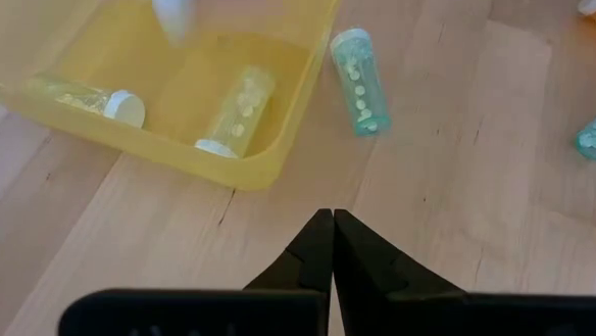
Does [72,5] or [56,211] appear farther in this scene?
[72,5]

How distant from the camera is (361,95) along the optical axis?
0.692 ft

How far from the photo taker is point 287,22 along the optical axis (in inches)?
9.02

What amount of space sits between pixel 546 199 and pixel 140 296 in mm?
234

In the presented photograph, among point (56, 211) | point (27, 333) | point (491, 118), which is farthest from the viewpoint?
point (491, 118)

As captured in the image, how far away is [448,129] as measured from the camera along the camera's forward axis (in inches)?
8.44

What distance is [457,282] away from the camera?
0.18m

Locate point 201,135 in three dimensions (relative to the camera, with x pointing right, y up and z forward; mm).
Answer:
(-61, 21, 210)

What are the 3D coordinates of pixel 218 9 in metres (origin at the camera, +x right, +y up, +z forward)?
(-0.058, 0.117, 0.244)

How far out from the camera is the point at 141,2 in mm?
248

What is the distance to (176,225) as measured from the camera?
0.620ft

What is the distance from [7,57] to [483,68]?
0.32m

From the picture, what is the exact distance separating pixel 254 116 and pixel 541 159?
0.19m

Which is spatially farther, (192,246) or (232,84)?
(232,84)

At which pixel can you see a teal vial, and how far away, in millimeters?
(357, 81), 213 millimeters

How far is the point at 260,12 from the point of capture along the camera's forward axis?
0.23 metres

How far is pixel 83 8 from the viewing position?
24.0cm

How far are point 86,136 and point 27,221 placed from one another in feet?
0.19
